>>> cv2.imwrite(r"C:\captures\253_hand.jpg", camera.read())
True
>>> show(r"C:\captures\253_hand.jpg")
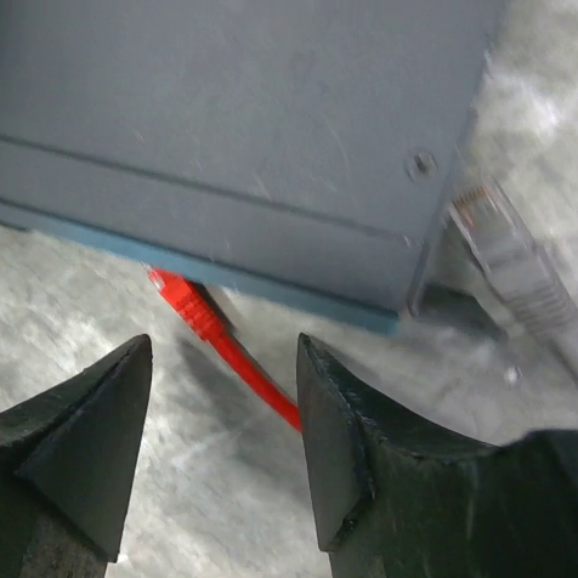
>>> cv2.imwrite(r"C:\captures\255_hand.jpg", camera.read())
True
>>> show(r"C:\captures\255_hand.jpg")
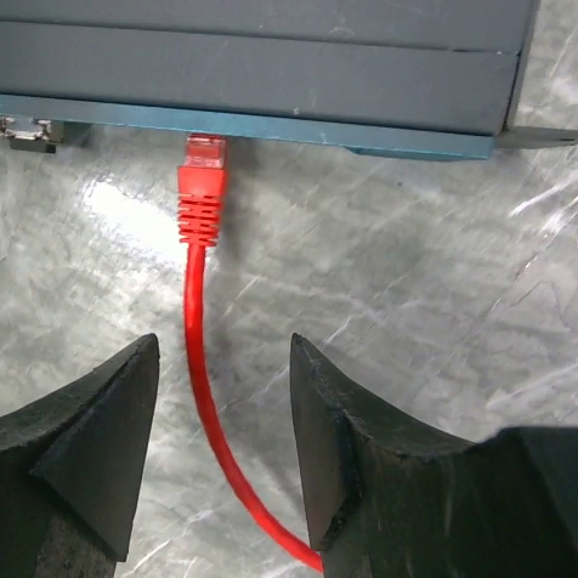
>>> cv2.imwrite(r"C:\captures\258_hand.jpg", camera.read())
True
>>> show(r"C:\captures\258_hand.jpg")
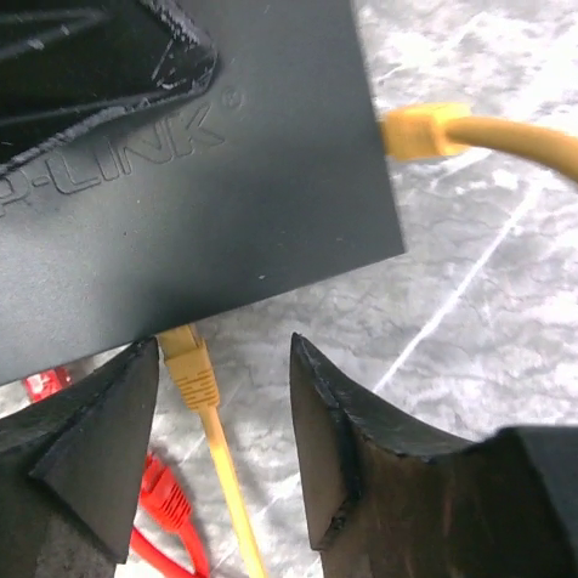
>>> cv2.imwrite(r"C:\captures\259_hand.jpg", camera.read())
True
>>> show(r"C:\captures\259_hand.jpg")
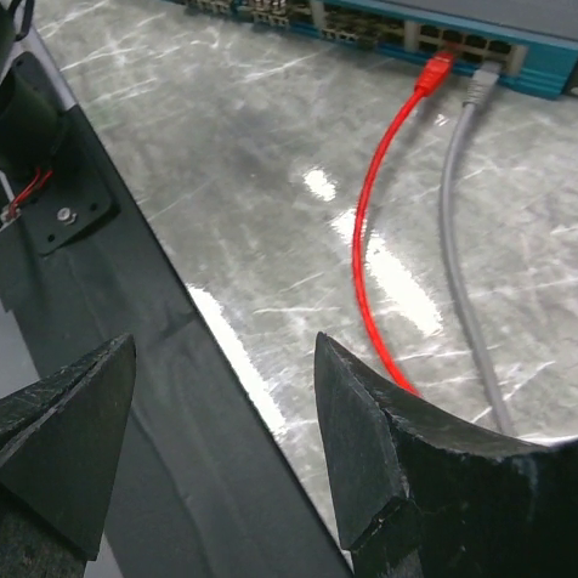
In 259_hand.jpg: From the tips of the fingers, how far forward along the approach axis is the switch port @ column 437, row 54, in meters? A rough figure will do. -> 0.22 meters
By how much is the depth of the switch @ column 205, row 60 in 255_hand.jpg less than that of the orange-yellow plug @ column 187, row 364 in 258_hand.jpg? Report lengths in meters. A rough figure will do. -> 0.05 meters
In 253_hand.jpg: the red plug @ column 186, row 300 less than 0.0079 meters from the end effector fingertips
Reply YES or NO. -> NO
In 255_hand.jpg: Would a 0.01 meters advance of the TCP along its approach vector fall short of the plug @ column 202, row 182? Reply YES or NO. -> YES
